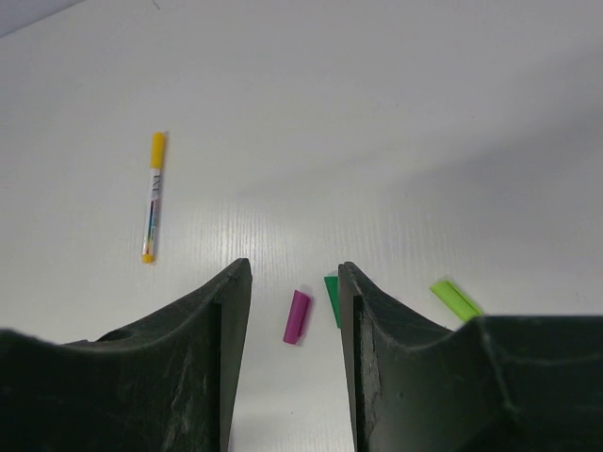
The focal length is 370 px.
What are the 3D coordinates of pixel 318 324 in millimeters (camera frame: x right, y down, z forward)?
(8, 80, 293)

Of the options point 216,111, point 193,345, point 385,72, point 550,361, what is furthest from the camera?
point 216,111

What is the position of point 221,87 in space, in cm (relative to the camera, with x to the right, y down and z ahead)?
(-9.3, -14.6, 39.5)

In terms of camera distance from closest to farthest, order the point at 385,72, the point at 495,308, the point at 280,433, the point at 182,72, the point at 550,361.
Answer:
the point at 550,361 → the point at 495,308 → the point at 280,433 → the point at 385,72 → the point at 182,72

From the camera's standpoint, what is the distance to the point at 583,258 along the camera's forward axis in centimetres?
24.2

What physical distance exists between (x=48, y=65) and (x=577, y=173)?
64.9 centimetres

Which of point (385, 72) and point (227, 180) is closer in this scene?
point (385, 72)

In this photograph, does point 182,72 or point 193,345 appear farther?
point 182,72

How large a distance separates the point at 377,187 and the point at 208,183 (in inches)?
6.61

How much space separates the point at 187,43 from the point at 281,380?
384mm

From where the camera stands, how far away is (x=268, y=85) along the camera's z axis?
1.224 feet

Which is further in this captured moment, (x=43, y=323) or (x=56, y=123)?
(x=56, y=123)

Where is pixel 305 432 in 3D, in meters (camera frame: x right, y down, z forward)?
(-0.002, 0.157, 0.276)

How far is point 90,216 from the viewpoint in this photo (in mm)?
415

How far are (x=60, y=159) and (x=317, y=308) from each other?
1.269 feet

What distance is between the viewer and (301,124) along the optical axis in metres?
0.35

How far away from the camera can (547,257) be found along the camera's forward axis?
25.0cm

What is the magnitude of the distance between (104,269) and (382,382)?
1.270 feet

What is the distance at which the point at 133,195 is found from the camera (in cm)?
40.0

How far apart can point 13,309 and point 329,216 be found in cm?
38.6

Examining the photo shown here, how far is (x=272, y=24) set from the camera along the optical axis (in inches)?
15.46

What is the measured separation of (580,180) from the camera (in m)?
0.25

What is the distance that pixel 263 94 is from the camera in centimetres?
37.2
